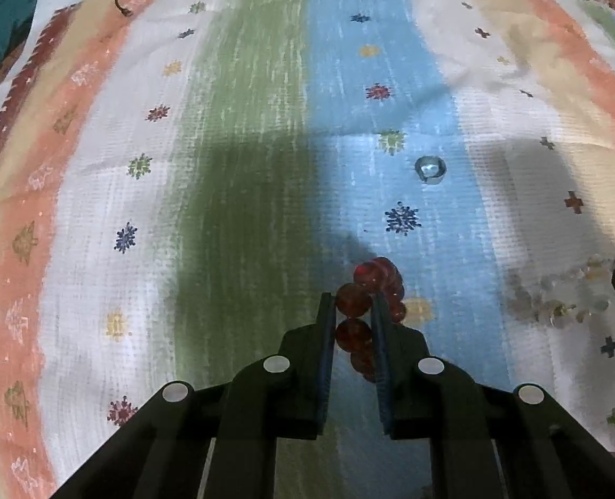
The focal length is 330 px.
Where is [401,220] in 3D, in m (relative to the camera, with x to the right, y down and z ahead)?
(0.059, -0.018, 0.201)

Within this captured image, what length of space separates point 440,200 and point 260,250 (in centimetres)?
12.1

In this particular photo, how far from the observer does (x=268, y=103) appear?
0.240 metres

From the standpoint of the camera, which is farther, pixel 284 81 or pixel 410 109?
pixel 284 81

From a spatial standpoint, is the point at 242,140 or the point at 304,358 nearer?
the point at 304,358

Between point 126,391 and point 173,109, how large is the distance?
218 millimetres

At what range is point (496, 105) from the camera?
22.3 cm

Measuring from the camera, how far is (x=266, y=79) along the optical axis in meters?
0.249

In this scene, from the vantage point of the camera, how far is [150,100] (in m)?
0.250

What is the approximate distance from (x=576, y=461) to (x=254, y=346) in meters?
0.162

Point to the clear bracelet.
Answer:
[555, 294]

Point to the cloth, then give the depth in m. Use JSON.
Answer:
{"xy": [251, 140], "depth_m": 0.227}

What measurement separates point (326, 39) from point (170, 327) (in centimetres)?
27.5

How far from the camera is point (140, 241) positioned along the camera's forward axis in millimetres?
203

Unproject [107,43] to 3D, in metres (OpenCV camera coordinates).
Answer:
(-0.265, -0.246, 0.295)

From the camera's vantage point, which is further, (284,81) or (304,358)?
(284,81)

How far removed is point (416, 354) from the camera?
8.5 centimetres

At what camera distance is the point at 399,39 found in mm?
260

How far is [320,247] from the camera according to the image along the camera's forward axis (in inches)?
7.78
